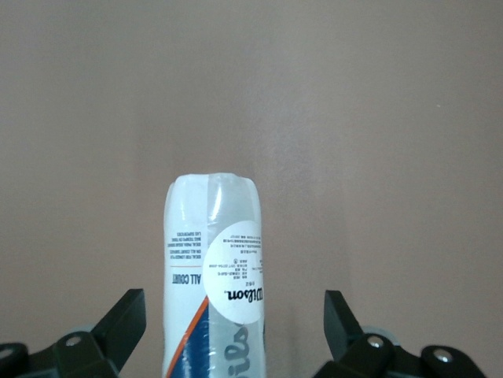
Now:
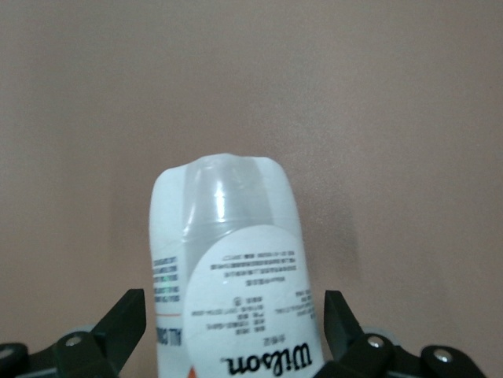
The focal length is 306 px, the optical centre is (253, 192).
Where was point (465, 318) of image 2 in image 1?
[339, 284]
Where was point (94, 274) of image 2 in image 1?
[92, 245]
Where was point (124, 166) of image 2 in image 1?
[116, 168]
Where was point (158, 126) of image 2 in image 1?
[142, 139]
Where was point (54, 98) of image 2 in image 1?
[61, 110]
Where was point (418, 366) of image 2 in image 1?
on the gripper
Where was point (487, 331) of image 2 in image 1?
[350, 292]
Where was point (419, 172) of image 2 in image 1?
[322, 187]
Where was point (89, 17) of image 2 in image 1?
[90, 46]
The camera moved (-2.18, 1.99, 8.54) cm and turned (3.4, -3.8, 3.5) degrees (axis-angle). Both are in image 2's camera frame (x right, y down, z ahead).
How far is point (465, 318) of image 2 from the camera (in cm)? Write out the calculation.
In image 1: (339, 284)
Lens distortion: small
Corrected for the turn = (339, 284) rotated by (-3.4, 3.8, -3.5) degrees = (370, 300)
Disparity in x = 370 - 465 = -95 px
Pixels from centre = 370 - 253 = 117 px
Depth = (focal length * move right - pixels from centre * move ahead) / disparity = (306 * (-2.18) - 117 * 8.54) / (-95) = (-667.08 - 999.18) / (-95) = -1666.26 / (-95) = 17.5 cm
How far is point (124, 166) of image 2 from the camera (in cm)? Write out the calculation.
In image 1: (116, 168)
Lens distortion: small
Corrected for the turn = (116, 168) rotated by (-3.4, 3.8, -3.5) degrees = (139, 194)
Disparity in y = 194 - 166 = 28 px
Pixels from centre = 194 - 192 = 2 px
Depth = (focal length * move down - pixels from centre * move ahead) / disparity = (306 * 1.99 - 2 * 8.54) / 28 = (608.94 - 17.08) / 28 = 591.86 / 28 = 21.1 cm
